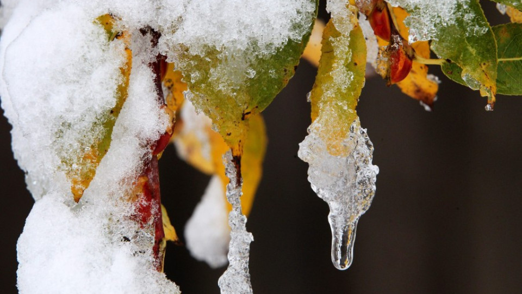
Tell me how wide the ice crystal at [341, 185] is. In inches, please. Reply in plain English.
About 0.5 inches, judging by the image.

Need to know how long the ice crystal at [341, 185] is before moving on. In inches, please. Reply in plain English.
Estimated 1.3 inches.

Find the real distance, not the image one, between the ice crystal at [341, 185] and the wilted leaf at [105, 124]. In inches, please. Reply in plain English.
Just about 2.0 inches.

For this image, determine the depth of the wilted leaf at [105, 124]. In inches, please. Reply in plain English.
6.1 inches, roughly.

